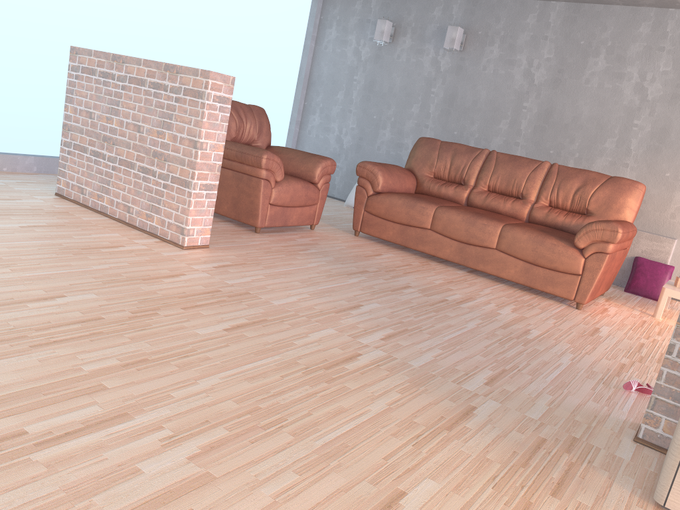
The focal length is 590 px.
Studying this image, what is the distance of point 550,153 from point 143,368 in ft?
16.2

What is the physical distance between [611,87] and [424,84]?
194cm

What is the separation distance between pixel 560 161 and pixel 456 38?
1.67 m

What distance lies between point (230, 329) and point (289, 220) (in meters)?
2.27

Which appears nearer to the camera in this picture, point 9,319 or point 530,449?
point 530,449

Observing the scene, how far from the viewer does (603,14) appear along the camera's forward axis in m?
5.50

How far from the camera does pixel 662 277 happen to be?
5.10 metres

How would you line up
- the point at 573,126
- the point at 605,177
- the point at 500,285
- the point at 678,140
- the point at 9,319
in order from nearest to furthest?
the point at 9,319, the point at 500,285, the point at 605,177, the point at 678,140, the point at 573,126

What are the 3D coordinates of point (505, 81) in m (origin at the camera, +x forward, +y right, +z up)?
(6.05, 1.70, 1.78)

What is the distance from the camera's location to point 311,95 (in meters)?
7.43

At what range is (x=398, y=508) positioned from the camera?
1.52m

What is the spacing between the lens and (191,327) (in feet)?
7.92

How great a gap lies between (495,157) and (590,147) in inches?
44.0

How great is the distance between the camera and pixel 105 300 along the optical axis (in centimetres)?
250

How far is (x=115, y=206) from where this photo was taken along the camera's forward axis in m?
3.91

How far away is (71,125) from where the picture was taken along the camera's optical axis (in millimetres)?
4130

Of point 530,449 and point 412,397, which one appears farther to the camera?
point 412,397

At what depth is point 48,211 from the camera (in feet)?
12.4

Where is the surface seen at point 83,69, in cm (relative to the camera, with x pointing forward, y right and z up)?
(401, -175, 126)

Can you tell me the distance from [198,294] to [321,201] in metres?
2.29

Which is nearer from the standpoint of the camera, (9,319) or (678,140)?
(9,319)

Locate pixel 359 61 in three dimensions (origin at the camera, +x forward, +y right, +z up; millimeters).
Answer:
(7007, 233, 2303)

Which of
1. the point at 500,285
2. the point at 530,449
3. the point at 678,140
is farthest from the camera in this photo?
the point at 678,140
